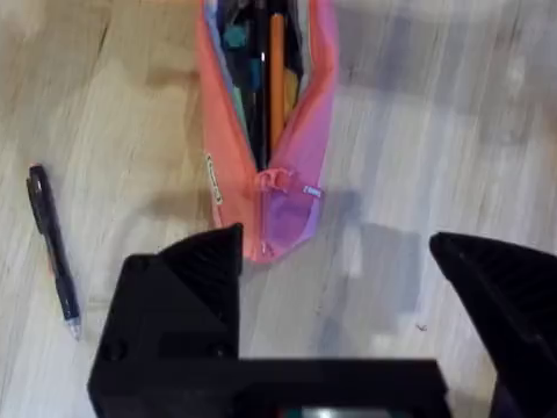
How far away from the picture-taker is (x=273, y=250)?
0.303m

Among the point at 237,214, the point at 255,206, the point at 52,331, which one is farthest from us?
the point at 52,331

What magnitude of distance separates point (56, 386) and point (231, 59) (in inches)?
11.47

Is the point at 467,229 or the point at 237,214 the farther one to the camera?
the point at 467,229

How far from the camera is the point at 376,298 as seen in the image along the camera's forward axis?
1.141ft

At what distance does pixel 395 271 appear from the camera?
0.351 m

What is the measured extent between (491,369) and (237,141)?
0.273 meters

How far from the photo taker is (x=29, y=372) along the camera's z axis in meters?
0.324

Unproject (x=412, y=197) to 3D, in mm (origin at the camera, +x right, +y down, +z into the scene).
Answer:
(109, -9, 357)

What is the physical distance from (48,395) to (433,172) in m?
0.361

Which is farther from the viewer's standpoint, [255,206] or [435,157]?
[435,157]

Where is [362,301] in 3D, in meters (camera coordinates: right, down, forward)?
(0.067, 0.074, 0.347)

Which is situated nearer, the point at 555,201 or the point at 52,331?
the point at 52,331

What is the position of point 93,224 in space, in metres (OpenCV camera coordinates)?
(-0.152, 0.013, 0.337)

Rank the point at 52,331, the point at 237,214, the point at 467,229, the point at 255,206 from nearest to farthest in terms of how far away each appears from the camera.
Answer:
the point at 255,206 < the point at 237,214 < the point at 52,331 < the point at 467,229

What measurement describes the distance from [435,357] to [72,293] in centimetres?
29.5

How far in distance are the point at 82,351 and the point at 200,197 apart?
0.156 meters

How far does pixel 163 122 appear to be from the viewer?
0.348m

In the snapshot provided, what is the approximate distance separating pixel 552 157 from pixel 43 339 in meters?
0.441

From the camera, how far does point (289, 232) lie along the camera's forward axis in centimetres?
30.0

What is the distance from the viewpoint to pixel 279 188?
25.6 cm

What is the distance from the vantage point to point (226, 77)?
262mm

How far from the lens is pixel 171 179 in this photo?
1.129ft
